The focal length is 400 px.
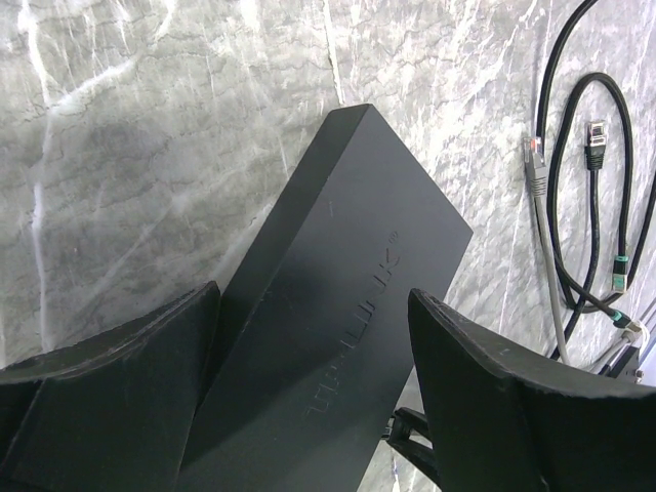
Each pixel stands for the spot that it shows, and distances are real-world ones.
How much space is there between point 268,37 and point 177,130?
2.05 inches

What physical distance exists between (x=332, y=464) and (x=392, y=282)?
0.272 feet

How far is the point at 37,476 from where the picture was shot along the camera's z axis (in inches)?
2.51

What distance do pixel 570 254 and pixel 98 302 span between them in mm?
385

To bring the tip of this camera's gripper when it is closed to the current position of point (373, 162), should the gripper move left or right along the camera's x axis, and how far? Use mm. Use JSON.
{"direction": "right", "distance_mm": 25}

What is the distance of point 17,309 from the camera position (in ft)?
0.381

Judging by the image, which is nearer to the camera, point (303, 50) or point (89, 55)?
point (89, 55)

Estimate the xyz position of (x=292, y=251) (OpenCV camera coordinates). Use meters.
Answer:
(-0.012, 0.001, 0.143)

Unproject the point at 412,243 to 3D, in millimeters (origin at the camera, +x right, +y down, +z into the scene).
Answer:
(39, -2, 184)

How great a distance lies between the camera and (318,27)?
16.6cm

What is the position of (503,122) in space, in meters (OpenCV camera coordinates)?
(0.119, -0.085, 0.267)

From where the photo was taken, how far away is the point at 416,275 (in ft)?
0.618

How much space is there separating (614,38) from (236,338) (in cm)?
43.8

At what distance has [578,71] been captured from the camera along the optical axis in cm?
32.9

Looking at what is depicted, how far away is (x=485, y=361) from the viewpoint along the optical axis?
8.1cm

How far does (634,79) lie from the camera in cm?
41.8

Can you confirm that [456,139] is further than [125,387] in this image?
Yes

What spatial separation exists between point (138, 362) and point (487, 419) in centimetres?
7.5

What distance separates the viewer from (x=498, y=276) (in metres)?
0.291

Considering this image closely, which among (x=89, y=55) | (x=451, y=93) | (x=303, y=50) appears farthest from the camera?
(x=451, y=93)

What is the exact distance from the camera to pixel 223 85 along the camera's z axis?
145mm

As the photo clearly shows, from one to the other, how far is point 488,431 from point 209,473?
100mm

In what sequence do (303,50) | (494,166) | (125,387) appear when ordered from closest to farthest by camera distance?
(125,387) < (303,50) < (494,166)

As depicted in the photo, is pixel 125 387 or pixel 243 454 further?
pixel 243 454

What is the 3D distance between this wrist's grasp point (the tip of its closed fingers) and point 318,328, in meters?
0.015

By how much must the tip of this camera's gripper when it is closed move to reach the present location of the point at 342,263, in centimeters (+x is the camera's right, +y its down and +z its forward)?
(1.2, -1.2, 0.9)

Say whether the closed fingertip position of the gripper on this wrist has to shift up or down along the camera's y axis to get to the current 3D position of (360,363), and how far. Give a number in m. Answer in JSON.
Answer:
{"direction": "down", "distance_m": 0.032}
